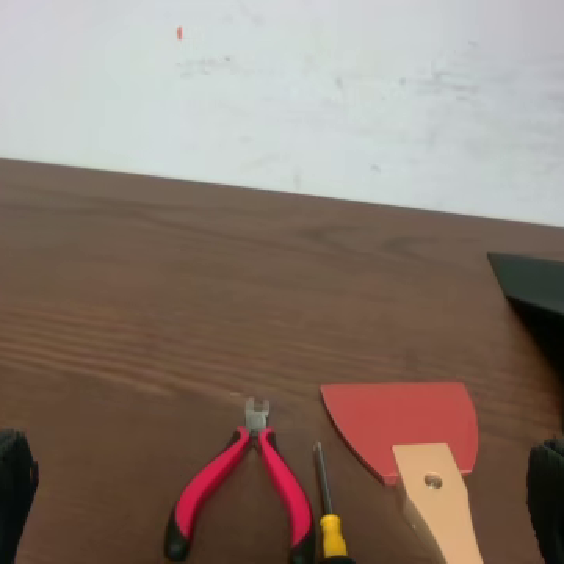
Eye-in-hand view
From the lens, the yellow-handled screwdriver is about 24.7 centimeters away.
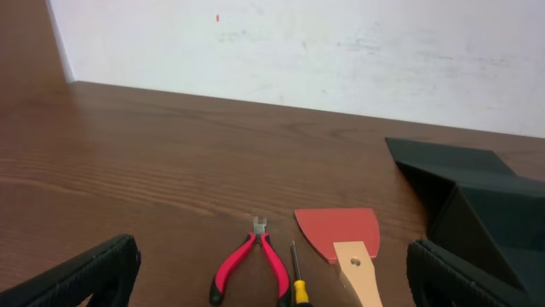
From the lens, the yellow-handled screwdriver is about 25.1 centimeters away.
